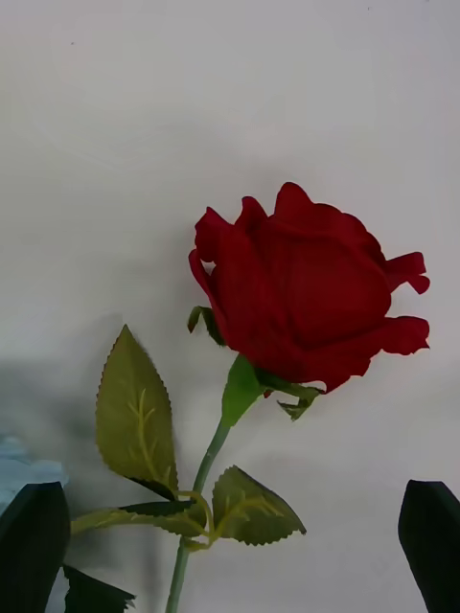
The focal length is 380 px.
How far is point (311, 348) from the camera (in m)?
0.112
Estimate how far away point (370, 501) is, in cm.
19.6
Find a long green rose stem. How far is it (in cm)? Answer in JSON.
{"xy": [176, 586], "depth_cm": 18.6}
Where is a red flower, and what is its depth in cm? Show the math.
Position in the image: (304, 290)
Endpoints: (265, 369), (350, 215)
Apparent size = √((350 - 265)² + (369 - 215)²) = 176 px
Actual size ≈ 5.4 cm
Distance from the camera = focal length · actual size / apparent size = 380 · 5.4 / 176 = 11.7 cm
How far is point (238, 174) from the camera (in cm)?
16.9
